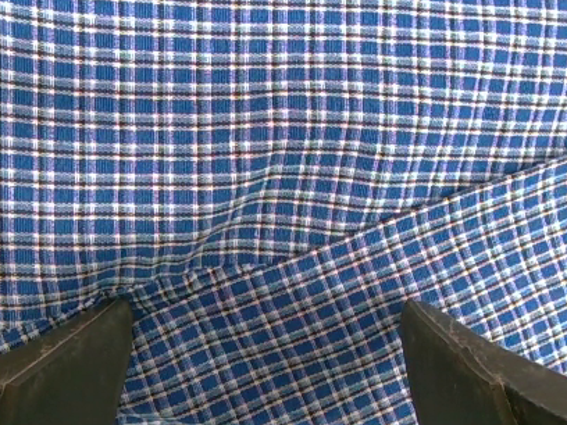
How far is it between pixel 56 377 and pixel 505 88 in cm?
14.0

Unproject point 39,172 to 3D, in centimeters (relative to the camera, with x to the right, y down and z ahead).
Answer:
(-6.2, -1.0, 13.9)

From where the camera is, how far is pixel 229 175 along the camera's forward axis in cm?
14.8

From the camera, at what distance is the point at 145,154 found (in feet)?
0.472

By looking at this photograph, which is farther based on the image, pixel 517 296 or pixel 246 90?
pixel 517 296

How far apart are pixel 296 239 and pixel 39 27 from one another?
3.36 inches

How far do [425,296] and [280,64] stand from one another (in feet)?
0.271

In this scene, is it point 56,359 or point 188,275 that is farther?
point 188,275

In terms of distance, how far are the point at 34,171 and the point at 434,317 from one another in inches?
4.16

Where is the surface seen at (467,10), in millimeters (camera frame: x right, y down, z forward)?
(51, -56, 154)

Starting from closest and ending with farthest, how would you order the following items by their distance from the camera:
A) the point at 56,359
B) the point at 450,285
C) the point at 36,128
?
the point at 56,359, the point at 36,128, the point at 450,285

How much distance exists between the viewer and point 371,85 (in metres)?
0.151

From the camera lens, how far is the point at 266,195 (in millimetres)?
154

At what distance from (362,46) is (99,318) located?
98 millimetres

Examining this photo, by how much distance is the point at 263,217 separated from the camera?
156mm

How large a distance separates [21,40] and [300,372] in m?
0.119

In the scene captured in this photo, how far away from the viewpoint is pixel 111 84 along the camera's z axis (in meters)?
0.139

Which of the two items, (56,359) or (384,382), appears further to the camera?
(384,382)

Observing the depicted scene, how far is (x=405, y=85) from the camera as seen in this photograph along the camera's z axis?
15.2 cm

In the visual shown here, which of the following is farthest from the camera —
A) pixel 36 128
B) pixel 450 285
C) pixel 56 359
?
pixel 450 285

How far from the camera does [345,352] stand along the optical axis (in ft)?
0.548

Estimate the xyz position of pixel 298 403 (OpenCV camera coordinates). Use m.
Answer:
(0.005, 0.061, 0.168)

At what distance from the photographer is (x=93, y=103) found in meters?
0.139
